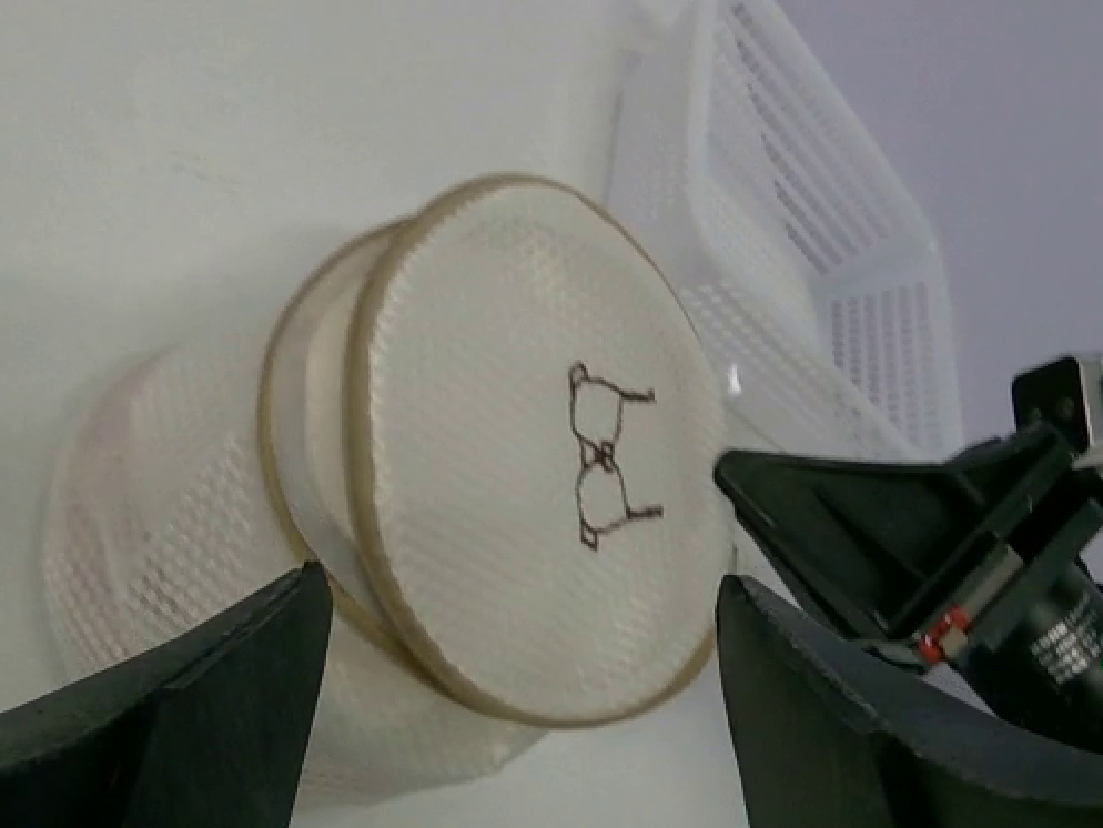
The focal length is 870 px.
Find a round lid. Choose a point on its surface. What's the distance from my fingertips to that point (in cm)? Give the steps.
Where the fingertips would meet: at (521, 588), depth ≈ 14.9 cm
Round lid: at (538, 400), depth ≈ 24.5 cm
Forward = object depth - fingertip depth = 24.5 - 14.9 = 9.6 cm
Right of the fingertips ≈ 0.1 cm
Down from the fingertips ≈ -4.1 cm
Distance = √(forward² + right² + down²) = √(9.6² + 0.1² + (-4.1)²) = 10.4 cm
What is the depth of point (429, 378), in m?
0.218
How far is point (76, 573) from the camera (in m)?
0.281
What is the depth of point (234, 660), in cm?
10.7
